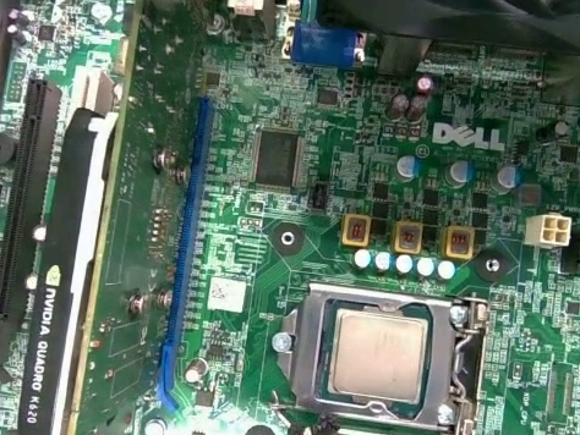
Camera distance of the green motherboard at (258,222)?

about 18.1 centimetres

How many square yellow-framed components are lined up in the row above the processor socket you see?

Three

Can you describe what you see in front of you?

I'm looking down at the inside of a computer, with a green circuit board filling most of the view. A processor sits in a metal socket frame near the bottom, and a graphics card stands in a slot on the left. Small capacitors, chips and connectors are spread across the rest of the board.

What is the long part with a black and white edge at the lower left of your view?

An NVIDIA Quadro K620 graphics card

